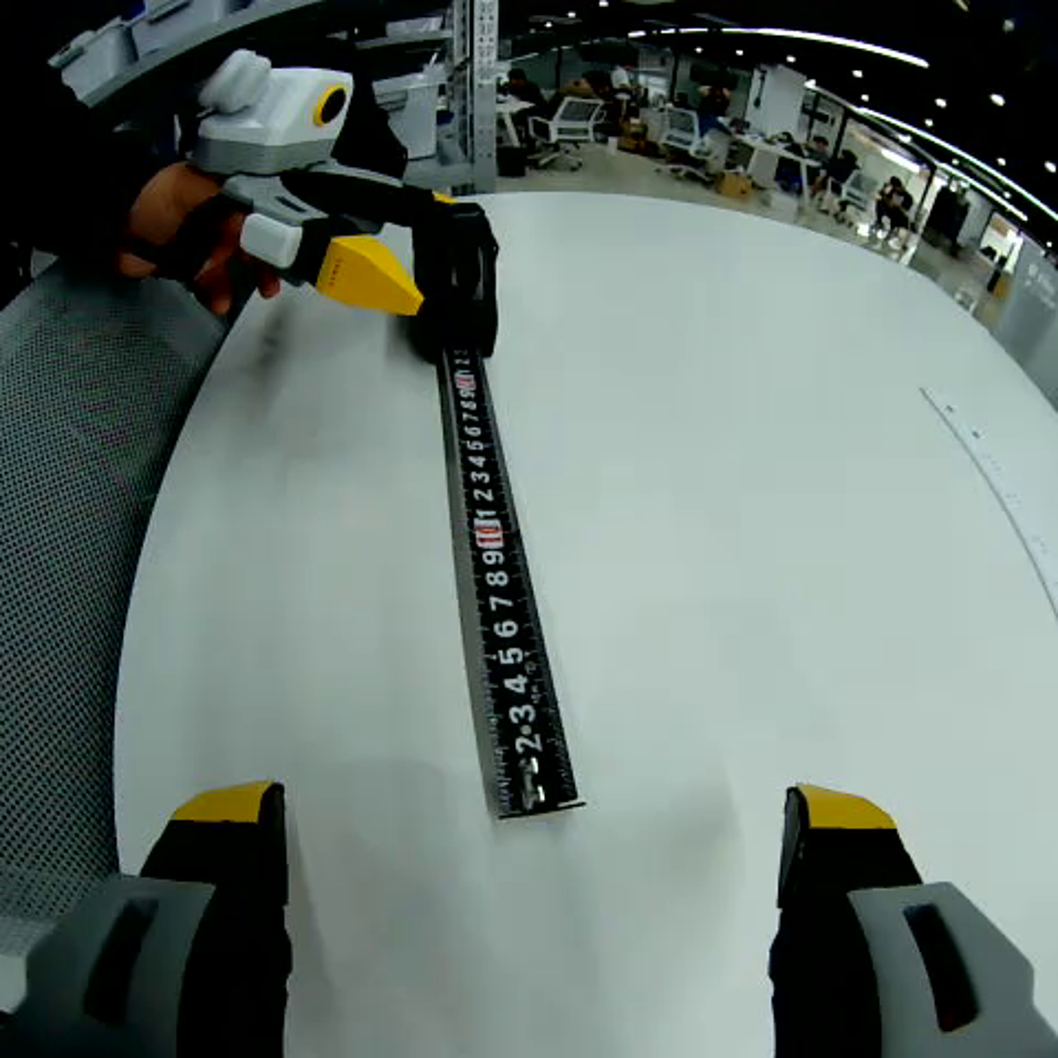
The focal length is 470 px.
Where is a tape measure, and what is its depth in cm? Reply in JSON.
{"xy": [521, 732], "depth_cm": 14.2}
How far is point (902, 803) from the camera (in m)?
0.136
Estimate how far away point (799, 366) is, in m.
0.274
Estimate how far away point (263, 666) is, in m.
0.159
